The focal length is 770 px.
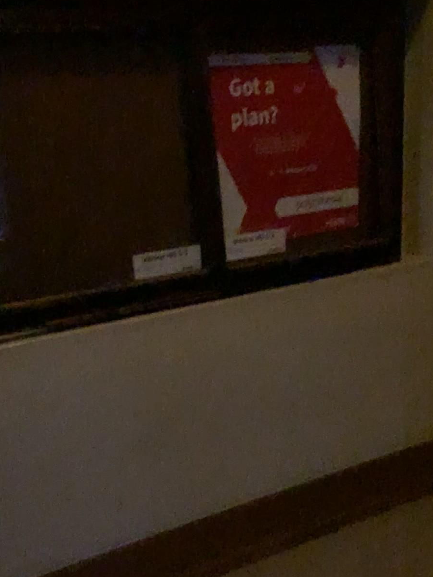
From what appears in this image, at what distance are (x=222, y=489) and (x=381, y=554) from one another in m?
0.63

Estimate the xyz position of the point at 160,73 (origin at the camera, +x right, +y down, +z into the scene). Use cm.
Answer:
(-17, -65, 239)

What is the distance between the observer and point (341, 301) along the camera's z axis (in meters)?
2.77

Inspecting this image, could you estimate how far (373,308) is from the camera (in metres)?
2.85

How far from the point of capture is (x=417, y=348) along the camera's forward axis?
9.86 feet

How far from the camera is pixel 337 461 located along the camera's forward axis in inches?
113

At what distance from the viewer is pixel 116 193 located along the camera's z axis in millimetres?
2384

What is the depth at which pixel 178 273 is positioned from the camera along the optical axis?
2.45 meters

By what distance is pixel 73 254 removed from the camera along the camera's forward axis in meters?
2.34

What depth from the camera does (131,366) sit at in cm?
237

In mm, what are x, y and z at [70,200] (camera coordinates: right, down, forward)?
(-437, -262, 2311)

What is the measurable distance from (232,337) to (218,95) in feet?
2.56

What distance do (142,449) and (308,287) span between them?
2.64 ft

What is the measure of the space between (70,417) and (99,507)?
330 millimetres

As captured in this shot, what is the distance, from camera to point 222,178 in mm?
2536

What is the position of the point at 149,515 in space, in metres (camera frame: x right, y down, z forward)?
(-0.22, 0.75, 2.48)
